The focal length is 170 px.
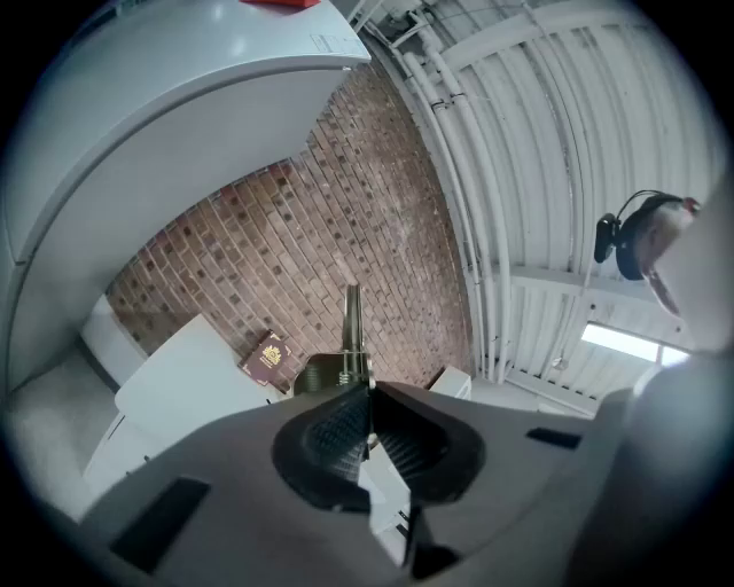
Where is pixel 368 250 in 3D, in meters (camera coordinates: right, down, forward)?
(-0.010, -0.262, 0.994)

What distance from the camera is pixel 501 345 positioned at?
1.71 metres

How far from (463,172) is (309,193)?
107.1 cm

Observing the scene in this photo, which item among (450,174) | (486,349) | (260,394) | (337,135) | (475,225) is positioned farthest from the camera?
(486,349)

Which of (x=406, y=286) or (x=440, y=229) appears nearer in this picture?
(x=406, y=286)

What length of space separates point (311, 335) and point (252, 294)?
1.201 ft

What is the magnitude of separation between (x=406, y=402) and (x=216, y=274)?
0.87 m

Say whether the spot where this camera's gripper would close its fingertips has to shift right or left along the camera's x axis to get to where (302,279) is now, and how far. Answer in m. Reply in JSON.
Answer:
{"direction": "left", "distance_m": 0.346}

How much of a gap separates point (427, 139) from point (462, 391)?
2315 mm

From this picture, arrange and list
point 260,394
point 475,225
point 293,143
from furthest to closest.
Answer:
point 475,225 → point 260,394 → point 293,143

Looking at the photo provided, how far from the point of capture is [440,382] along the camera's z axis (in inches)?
62.34

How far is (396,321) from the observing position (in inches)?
47.91

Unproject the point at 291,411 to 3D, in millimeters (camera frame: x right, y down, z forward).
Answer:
(-35, 52, 64)

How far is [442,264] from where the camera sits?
1400mm

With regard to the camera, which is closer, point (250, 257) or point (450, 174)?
point (250, 257)

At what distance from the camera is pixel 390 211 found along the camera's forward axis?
102.7cm

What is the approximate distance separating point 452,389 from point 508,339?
88.9 cm

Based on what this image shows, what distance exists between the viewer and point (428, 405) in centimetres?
7.0

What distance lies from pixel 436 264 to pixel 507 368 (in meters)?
2.22

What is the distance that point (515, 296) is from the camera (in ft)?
5.33

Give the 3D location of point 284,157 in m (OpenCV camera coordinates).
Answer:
(-0.372, -0.600, 0.589)

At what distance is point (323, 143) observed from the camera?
727 millimetres

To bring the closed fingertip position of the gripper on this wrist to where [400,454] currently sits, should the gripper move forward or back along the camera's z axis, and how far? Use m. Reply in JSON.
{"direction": "back", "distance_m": 0.033}

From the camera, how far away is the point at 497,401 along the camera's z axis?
1.97 metres

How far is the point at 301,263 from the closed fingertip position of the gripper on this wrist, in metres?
0.80

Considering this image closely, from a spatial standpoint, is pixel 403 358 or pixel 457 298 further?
pixel 457 298

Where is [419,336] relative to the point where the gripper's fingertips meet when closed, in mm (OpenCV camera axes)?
(399, 294, 1285)
